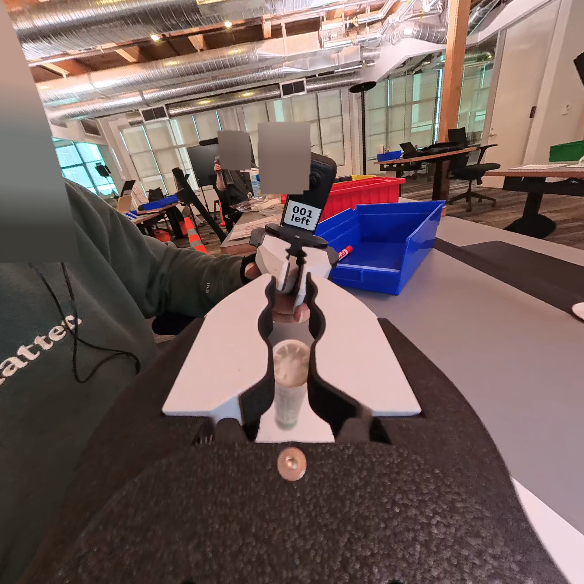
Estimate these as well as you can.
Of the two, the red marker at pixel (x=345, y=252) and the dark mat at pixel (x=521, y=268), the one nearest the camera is the dark mat.
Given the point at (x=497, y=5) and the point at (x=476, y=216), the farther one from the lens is the point at (x=497, y=5).
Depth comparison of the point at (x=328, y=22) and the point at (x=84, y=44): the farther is the point at (x=328, y=22).
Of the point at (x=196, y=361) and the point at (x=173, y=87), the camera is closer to the point at (x=196, y=361).
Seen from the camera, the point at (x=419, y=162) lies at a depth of 3.02 m.
